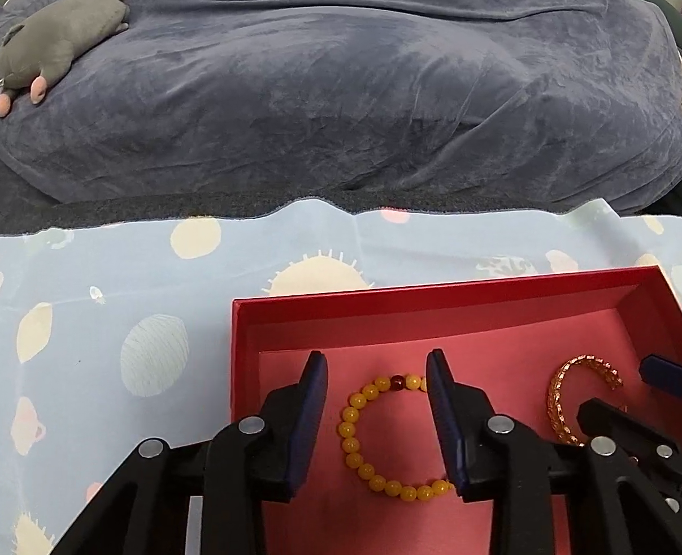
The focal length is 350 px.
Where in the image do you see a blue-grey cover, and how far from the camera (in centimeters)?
[375,71], 52.5 centimeters

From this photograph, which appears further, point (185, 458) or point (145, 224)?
point (145, 224)

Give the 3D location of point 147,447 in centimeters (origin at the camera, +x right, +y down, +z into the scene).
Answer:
(-5.0, 4.2, 7.0)

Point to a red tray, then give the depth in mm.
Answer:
[431, 291], 139 mm

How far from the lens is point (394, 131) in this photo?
0.590 meters

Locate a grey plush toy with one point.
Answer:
[59, 37]

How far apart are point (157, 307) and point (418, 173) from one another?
614 millimetres

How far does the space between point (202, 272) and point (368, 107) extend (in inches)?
19.00

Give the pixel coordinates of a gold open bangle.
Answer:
[555, 405]

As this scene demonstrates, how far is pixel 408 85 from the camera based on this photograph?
0.537 m

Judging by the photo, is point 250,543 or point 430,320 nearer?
point 250,543

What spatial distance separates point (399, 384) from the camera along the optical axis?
15.6 centimetres

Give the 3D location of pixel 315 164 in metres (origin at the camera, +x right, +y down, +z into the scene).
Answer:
(-0.052, -0.215, 0.639)

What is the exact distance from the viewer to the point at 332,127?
57.3cm

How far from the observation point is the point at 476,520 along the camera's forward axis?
12.1cm

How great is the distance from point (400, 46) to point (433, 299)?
595mm

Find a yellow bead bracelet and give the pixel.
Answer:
(352, 444)

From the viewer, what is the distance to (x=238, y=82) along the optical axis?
50.6cm

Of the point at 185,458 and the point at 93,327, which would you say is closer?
the point at 185,458

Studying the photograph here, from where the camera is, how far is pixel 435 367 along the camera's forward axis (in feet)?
0.348

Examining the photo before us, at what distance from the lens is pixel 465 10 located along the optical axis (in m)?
0.698

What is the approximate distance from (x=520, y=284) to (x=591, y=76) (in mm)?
871
